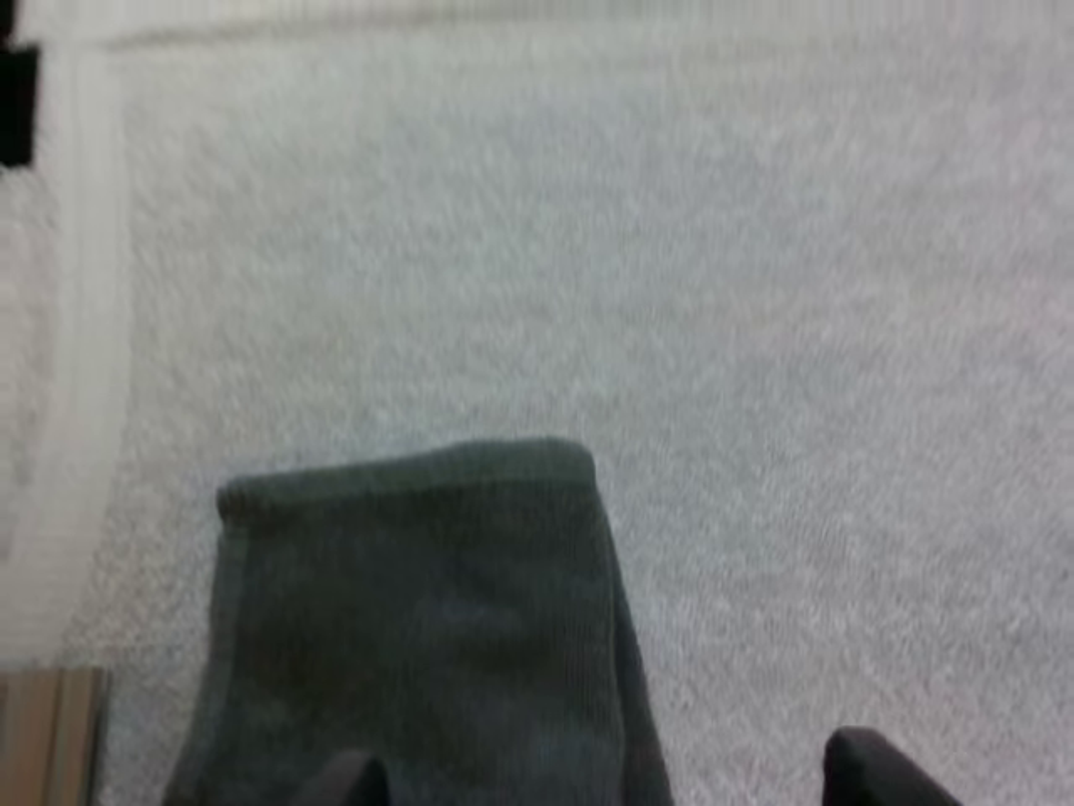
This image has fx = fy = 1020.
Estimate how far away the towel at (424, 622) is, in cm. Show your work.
Physical span ≈ 15.4 cm
Edges: (212, 622), (630, 622)
Apparent span = 630 − 212 = 418 px
Distance from the camera = focal length × physical span / apparent span = 1020 × 15.4 / 418 = 37.6 cm
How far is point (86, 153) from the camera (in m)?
0.437
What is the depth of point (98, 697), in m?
0.368
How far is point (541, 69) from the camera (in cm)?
45.7
